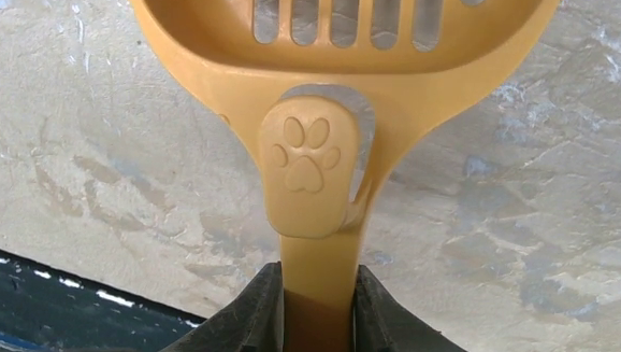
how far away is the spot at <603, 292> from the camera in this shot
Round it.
Estimated at 18 centimeters.
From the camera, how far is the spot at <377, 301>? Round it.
Somewhere near 11 centimeters.
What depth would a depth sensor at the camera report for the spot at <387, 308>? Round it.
That's 11 centimeters.
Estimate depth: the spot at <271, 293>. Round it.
That's 12 centimeters.
